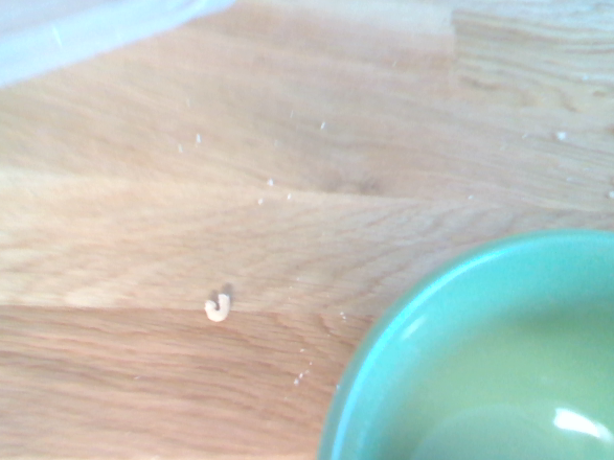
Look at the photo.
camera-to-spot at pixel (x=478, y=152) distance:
27.7cm
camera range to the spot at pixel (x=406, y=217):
25.9cm
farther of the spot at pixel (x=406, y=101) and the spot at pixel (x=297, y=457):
the spot at pixel (x=406, y=101)
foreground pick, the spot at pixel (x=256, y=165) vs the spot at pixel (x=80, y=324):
the spot at pixel (x=80, y=324)
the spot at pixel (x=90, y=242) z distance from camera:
22.8cm
